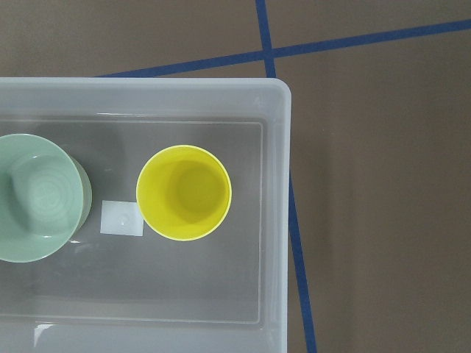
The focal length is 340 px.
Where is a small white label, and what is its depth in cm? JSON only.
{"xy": [121, 218], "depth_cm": 35.9}
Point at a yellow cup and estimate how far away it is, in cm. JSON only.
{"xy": [184, 190], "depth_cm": 35.0}
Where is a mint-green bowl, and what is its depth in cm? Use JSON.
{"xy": [45, 185], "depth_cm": 36.1}
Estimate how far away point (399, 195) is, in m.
0.349
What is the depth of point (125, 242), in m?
0.358
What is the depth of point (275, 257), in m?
0.308
